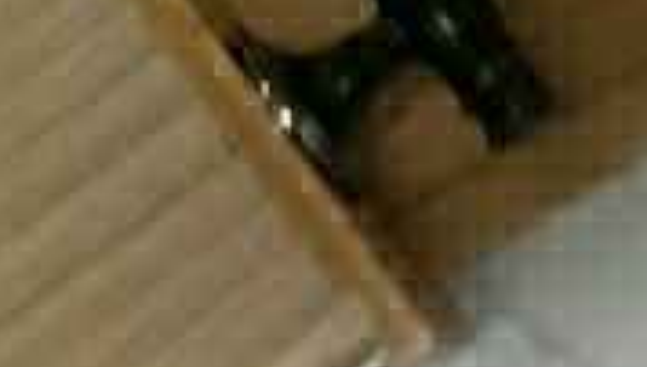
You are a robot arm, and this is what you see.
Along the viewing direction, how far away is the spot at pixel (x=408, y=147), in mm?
359 millimetres or so.
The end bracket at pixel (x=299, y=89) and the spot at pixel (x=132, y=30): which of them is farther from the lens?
It would be the spot at pixel (x=132, y=30).
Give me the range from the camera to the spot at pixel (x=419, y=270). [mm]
It's 341 millimetres away.
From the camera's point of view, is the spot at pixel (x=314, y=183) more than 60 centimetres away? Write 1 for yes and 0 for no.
0
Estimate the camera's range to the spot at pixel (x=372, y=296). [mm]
About 261 millimetres.
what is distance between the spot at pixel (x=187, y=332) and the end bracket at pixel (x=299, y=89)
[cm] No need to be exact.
Best guess: 11 centimetres.
